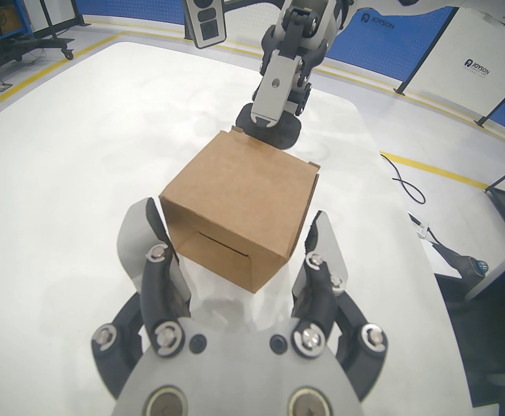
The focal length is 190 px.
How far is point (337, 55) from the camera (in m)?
2.360
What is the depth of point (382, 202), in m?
0.258
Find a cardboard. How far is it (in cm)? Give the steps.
Position in the image: (235, 208)
Edge pixels: (177, 175), (298, 235)
Apparent span = sqrt((298 - 177)^2 + (235 - 175)^2) = 135 px
Real span ≈ 7.7 cm
Distance from the camera = focal length * real span / apparent span = 190 * 7.7 / 135 = 10.8 cm
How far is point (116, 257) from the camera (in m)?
0.153
